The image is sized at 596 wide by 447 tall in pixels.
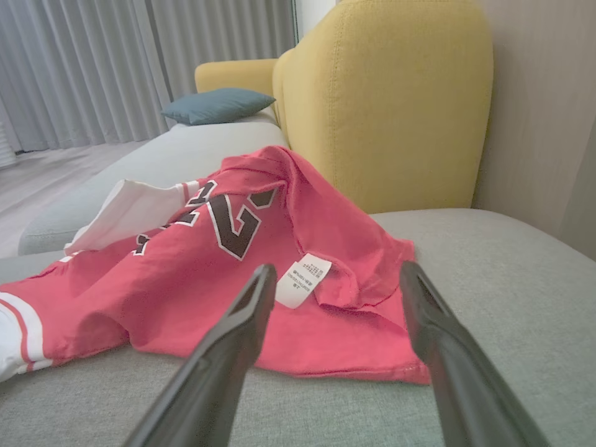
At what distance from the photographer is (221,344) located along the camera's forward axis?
7.8cm

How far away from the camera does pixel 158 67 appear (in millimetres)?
3405

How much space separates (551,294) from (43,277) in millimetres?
492

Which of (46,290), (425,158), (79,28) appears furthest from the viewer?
(79,28)

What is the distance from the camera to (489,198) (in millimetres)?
554

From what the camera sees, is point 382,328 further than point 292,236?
No

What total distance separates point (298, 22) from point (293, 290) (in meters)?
3.430

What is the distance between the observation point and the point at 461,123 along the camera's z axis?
0.507m

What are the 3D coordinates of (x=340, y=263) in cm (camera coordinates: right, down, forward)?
(3.7, 3.5, 25.9)

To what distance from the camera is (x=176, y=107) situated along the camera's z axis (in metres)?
1.736

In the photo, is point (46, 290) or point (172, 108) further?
point (172, 108)

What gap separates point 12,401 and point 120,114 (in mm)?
3968

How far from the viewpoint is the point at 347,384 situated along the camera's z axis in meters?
0.185

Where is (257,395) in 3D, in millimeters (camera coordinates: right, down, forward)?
(-25, 107, 186)

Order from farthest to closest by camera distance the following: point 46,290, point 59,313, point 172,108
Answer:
point 172,108 → point 46,290 → point 59,313

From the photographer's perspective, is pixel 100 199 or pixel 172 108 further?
pixel 172 108

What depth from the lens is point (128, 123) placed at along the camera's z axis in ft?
11.760

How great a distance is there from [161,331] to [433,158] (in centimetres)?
49.4

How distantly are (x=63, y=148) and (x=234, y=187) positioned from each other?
4.242m

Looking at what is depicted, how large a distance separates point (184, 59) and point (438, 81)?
3579 mm

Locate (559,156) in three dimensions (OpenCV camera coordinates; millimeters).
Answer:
(380, -99, 406)

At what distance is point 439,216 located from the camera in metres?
0.438

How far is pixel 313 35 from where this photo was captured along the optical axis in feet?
1.913
